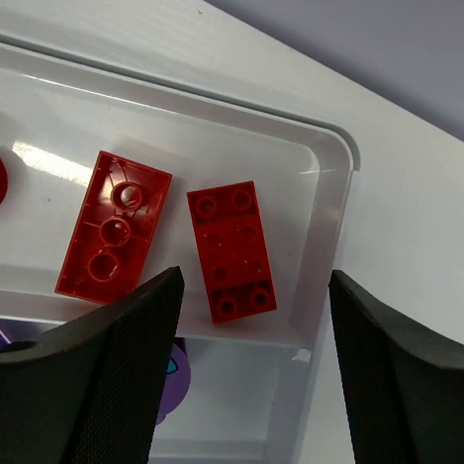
How much left-right adjustment before the fingers are lined up with the tray at <47, 112> (millimetres)? Leave out the unit. Use signs: + is right.
=> -96
How far ahead of the fingertips is the tray at <47, 112>, measured along the gripper's pointing direction (millimetres)? Leave out the unit.
=> 69
